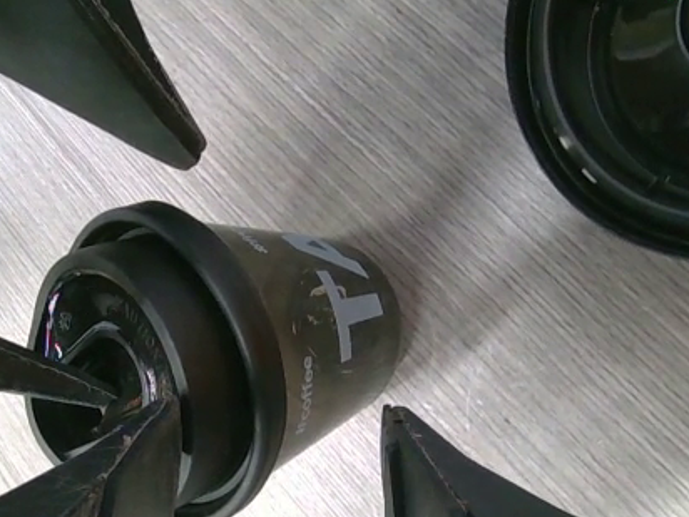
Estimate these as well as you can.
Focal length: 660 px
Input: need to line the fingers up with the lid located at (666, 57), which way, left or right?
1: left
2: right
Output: 2: right
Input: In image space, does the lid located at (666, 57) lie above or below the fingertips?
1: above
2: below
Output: 1: above
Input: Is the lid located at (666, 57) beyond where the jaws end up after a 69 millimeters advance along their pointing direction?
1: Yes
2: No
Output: 2: No
